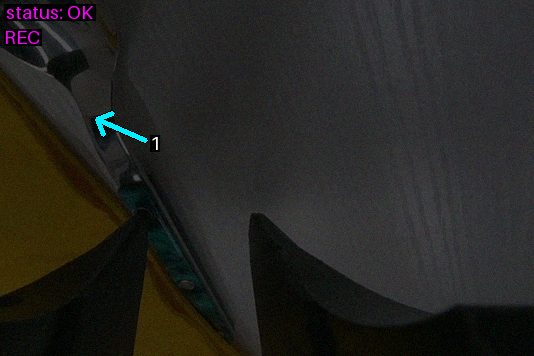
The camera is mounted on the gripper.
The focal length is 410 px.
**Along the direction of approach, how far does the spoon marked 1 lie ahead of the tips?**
1.3 cm.

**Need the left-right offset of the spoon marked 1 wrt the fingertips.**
Left by 3.1 cm.

